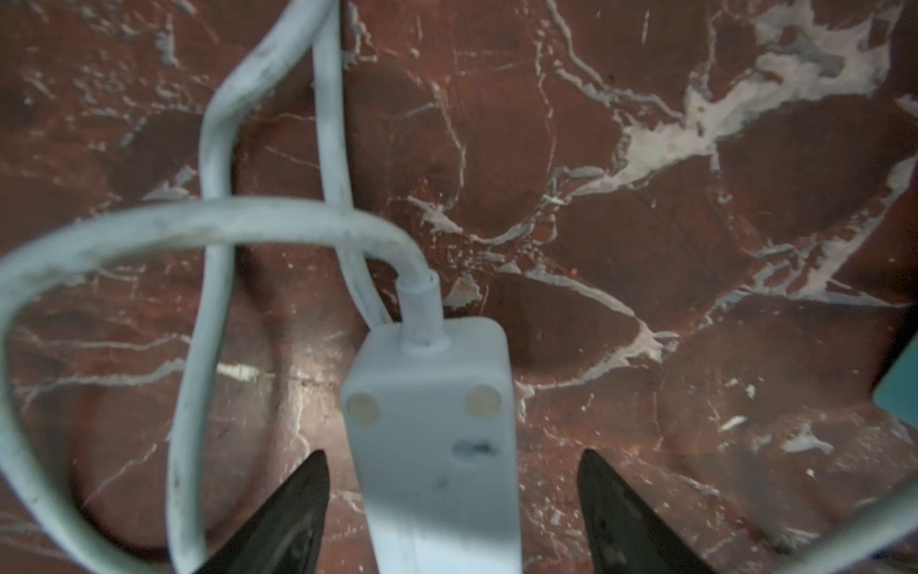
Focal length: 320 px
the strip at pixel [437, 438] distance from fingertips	0.020 meters
